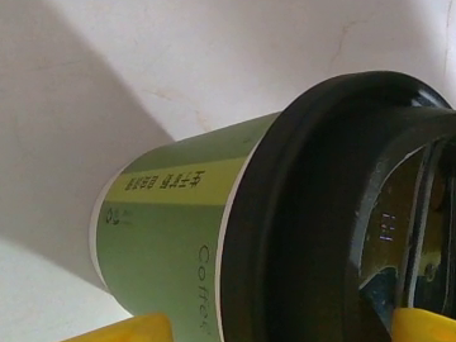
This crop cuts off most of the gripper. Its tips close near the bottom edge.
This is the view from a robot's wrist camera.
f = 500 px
Compute the lateral displacement of the coffee at pixel (181, 231) from the center of the fingertips. No need to be exact.
Left: 0.02 metres
